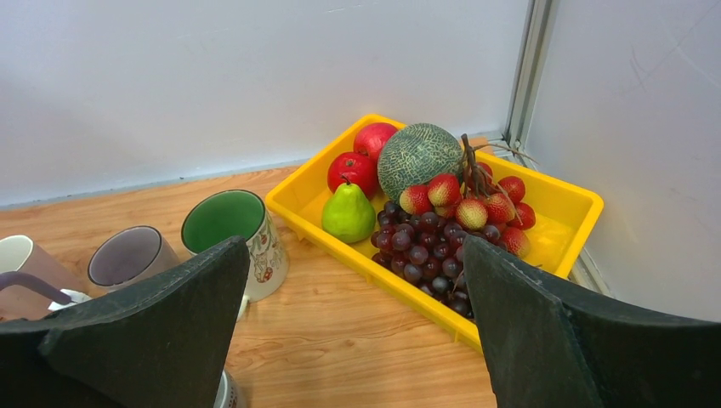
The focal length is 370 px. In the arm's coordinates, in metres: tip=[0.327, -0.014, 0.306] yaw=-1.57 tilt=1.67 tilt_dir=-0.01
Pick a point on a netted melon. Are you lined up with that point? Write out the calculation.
Netted melon: at (422, 153)
Going straight down, the gripper lands: below the image
Error right in the image ≈ 0.062 m
Error up in the image ≈ 0.273 m
Image right, in the arm's axes = (cos(yaw), sin(yaw)) = (cos(-1.57), sin(-1.57)) = (0.001, -1.000)
Image up, in the arm's axes = (-sin(yaw), cos(yaw)) = (1.000, 0.001)
Move = error right · image right + error up · image up = 0.062 · (0.001, -1.000) + 0.273 · (1.000, 0.001) = (0.273, -0.062) m
New position = tip + move = (0.327, -0.014) + (0.273, -0.062) = (0.600, -0.076) m
Distance to move = √(0.273² + (-0.062)²) = 0.280 m
Lined up (within 0.02 m)? 0.280 ≥ 0.02, so no
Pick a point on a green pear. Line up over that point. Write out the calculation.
Green pear: at (349, 212)
Going straight down, the gripper lands: below the image
Error right in the image ≈ -0.036 m
Error up in the image ≈ 0.233 m
Image right, in the arm's axes = (cos(yaw), sin(yaw)) = (cos(-1.57), sin(-1.57)) = (0.001, -1.000)
Image up, in the arm's axes = (-sin(yaw), cos(yaw)) = (1.000, 0.001)
Move = error right · image right + error up · image up = -0.036 · (0.001, -1.000) + 0.233 · (1.000, 0.001) = (0.233, 0.036) m
New position = tip + move = (0.327, -0.014) + (0.233, 0.036) = (0.560, 0.022) m
Distance to move = √(0.233² + 0.036²) = 0.236 m
Lined up already (within 0.02 m)? 0.236 ≥ 0.02, so no
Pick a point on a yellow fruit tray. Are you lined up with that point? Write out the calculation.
Yellow fruit tray: at (566, 206)
Going straight down, the gripper lands: below the image
Error right in the image ≈ 0.241 m
Error up in the image ≈ 0.236 m
Image right, in the arm's axes = (cos(yaw), sin(yaw)) = (cos(-1.57), sin(-1.57)) = (0.001, -1.000)
Image up, in the arm's axes = (-sin(yaw), cos(yaw)) = (1.000, 0.001)
Move = error right · image right + error up · image up = 0.241 · (0.001, -1.000) + 0.236 · (1.000, 0.001) = (0.236, -0.241) m
New position = tip + move = (0.327, -0.014) + (0.236, -0.241) = (0.563, -0.255) m
Distance to move = √(0.236² + (-0.241)²) = 0.337 m
Lined up (within 0.02 m)? 0.337 ≥ 0.02, so no
